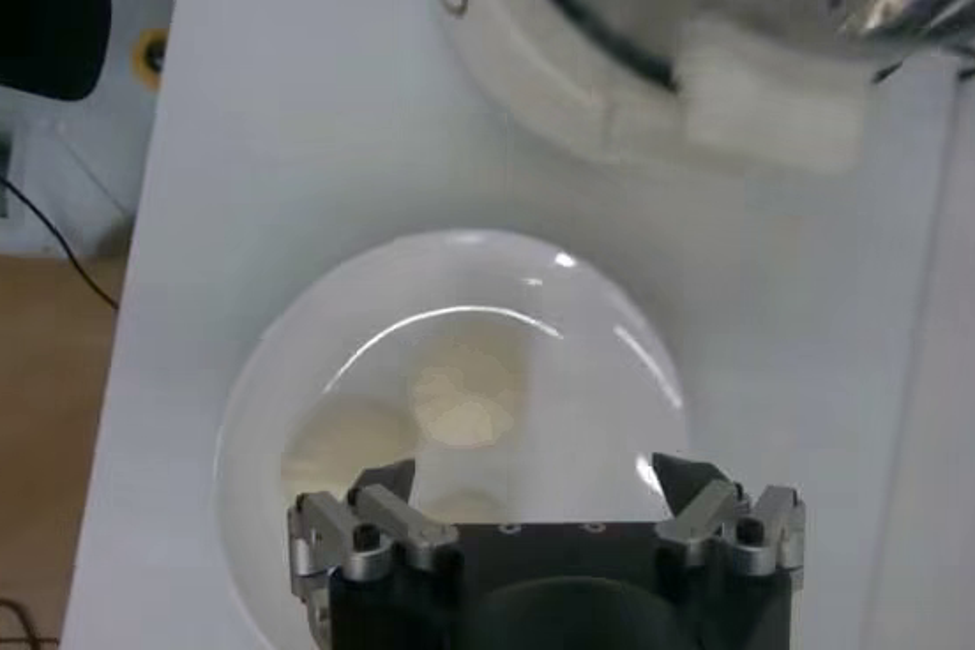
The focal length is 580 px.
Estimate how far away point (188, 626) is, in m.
0.361
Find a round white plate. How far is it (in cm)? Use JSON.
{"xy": [474, 308], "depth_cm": 38.8}
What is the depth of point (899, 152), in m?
0.480
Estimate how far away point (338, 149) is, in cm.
37.2
